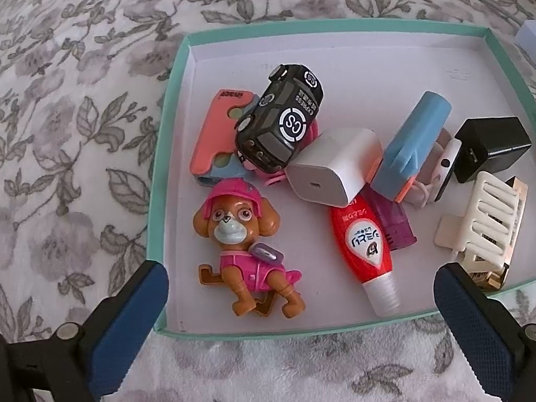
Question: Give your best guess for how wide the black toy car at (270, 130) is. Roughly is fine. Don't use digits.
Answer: Three centimetres

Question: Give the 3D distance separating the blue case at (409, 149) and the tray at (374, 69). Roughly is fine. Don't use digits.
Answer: Fourteen centimetres

